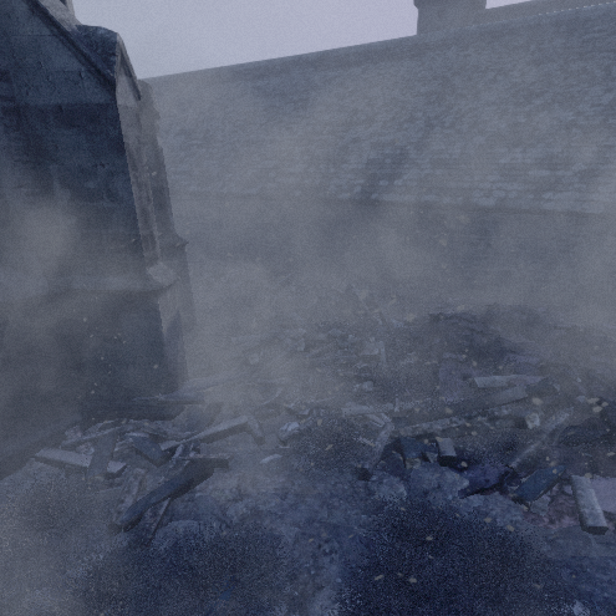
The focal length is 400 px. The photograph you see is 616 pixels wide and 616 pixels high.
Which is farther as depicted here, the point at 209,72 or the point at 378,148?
the point at 209,72

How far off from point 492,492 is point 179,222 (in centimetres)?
1808

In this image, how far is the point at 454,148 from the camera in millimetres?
13101

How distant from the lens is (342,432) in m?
5.72

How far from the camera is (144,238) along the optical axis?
19.2 feet

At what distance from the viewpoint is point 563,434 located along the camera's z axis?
17.9 feet

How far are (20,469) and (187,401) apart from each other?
90.5 inches

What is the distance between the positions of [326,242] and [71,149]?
1039 cm

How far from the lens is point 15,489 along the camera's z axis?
489 cm

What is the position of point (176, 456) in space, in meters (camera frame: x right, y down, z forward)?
(-1.82, 2.08, 5.58)

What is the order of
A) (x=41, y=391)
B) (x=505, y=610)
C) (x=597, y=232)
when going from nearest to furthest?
(x=505, y=610) < (x=41, y=391) < (x=597, y=232)

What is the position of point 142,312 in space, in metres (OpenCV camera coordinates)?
(-2.39, 0.09, 5.99)

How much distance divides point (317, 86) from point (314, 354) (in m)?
15.7

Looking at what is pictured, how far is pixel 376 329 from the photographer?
32.5 ft

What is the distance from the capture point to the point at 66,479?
5448mm

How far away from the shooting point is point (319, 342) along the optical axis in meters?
8.49

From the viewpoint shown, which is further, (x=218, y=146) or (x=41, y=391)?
(x=218, y=146)

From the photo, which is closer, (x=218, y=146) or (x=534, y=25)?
(x=534, y=25)

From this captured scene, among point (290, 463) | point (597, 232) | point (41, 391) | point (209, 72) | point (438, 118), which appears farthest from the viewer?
point (209, 72)

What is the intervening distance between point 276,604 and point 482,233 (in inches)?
441

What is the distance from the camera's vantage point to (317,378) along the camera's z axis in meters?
7.31

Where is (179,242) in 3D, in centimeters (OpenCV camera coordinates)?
(-278, -142, 908)

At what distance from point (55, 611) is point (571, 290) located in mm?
12615
